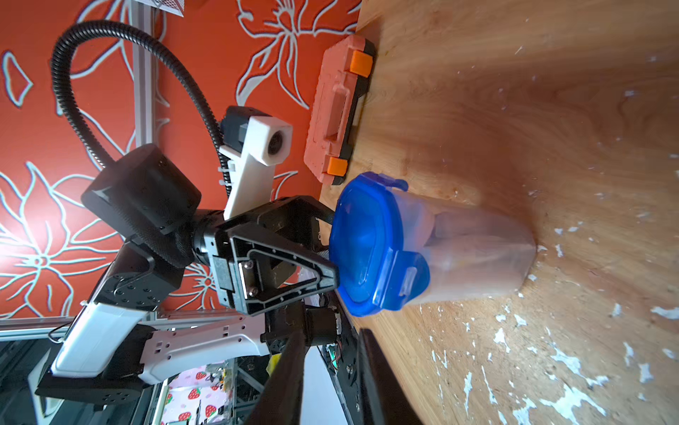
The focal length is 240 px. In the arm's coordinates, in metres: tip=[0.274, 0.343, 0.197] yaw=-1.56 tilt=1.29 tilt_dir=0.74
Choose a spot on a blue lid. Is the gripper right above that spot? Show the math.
Blue lid: pixel (383, 273)
Going straight down, the gripper lands at: (578, 326)
Gap right in the picture ≈ -0.012 m
Gap up in the picture ≈ 0.027 m
Picture right, in the arm's axes = (cos(yaw), sin(yaw)) = (cos(-1.56), sin(-1.56)) = (0.011, -1.000)
Picture up, in the arm's axes = (-sin(yaw), cos(yaw)) = (1.000, 0.011)
Move = gap right × picture right + gap up × picture up = -0.012 × (0.011, -1.000) + 0.027 × (1.000, 0.011) = (0.027, 0.012) m
Goal = tip + move = (0.274, 0.343) + (0.027, 0.012) = (0.301, 0.355) m
Distance to move = √(0.027² + 0.012²) = 0.030 m
Lined up (within 0.02 m)? 0.030 ≥ 0.02, so no
